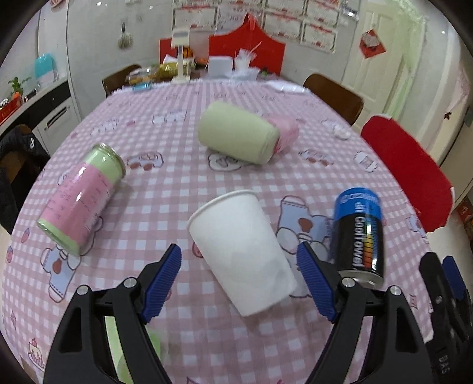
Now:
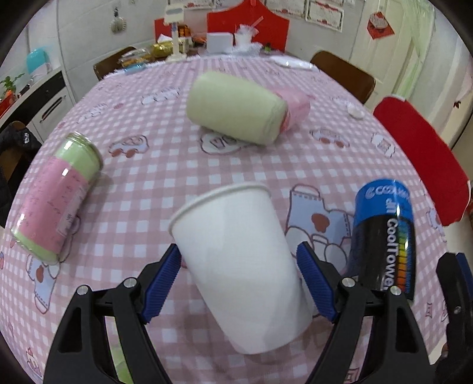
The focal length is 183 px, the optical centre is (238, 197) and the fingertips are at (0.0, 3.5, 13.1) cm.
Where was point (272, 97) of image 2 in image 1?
[266, 126]
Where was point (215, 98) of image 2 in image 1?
[221, 126]
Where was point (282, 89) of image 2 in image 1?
[276, 116]
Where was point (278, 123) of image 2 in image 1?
[271, 147]
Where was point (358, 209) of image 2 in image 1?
[335, 213]
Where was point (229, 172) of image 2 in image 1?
[232, 186]
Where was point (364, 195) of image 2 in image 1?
[339, 201]
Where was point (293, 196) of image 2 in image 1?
[283, 205]
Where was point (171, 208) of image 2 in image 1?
[186, 212]
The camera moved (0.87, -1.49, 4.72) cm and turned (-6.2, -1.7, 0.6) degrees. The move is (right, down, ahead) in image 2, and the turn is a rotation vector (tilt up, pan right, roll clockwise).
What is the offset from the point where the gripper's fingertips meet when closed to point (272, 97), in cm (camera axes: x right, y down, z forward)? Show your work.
Same point in image 1: (266, 126)
Lens distortion: too large to triangulate
Depth ≈ 16.9 cm
Right of the camera ≈ 3.6 cm
Down from the camera ≈ -10.5 cm
Offset = (right, down, depth) − fingertips = (3.6, -10.5, 16.9) − (0.0, 3.5, 13.1) = (3.6, -14.0, 3.8) cm
Between the fingers? no
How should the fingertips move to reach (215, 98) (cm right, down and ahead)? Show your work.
Same point in image 1: (221, 126)
Lens distortion: too large to triangulate
Depth ≈ 17.4 cm
Right of the camera ≈ -2.5 cm
Down from the camera ≈ -10.6 cm
Offset = (right, down, depth) − fingertips = (-2.5, -10.6, 17.4) − (0.0, 3.5, 13.1) = (-2.5, -14.1, 4.3) cm
Between the fingers? no
